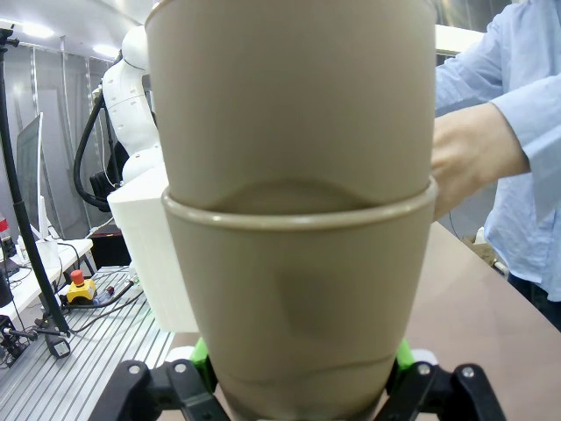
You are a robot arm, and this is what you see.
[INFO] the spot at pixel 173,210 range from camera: 0.070m
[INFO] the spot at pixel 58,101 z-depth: 2.985m
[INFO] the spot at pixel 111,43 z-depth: 3.401m
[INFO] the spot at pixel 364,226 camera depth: 0.062m
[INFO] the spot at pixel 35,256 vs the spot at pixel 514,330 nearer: the spot at pixel 514,330
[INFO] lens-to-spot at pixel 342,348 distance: 0.075m
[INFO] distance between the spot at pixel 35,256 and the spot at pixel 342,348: 0.621m
